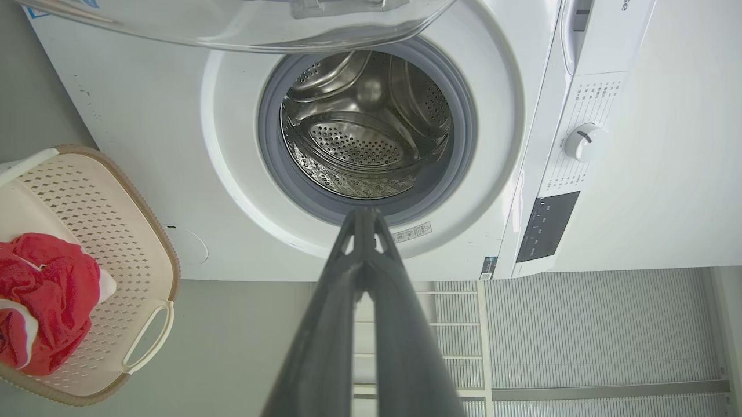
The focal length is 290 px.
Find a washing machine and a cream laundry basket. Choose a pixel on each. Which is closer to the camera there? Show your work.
Washing machine: pixel (279, 113), depth ≈ 45.3 cm
Cream laundry basket: pixel (71, 198), depth ≈ 40.4 cm
Comparison: 40.4 < 45.3
Closer: cream laundry basket
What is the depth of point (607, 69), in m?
0.371
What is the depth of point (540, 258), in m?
0.565
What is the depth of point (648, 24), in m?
0.352
